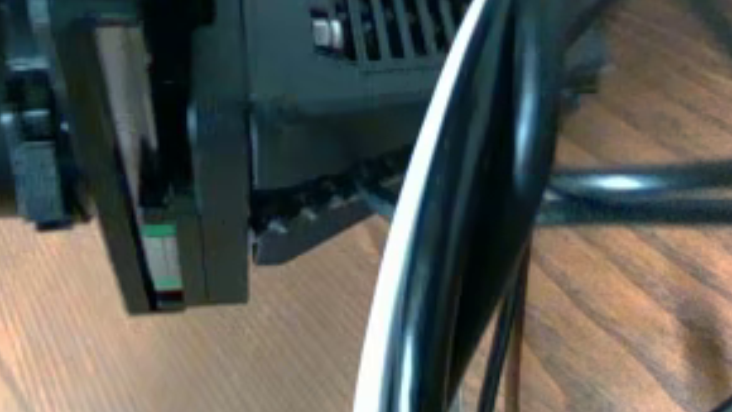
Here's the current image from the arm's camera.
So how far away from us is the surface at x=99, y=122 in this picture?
115 millimetres.

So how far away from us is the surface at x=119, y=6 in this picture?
103 millimetres.

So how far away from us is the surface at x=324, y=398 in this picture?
276 millimetres.

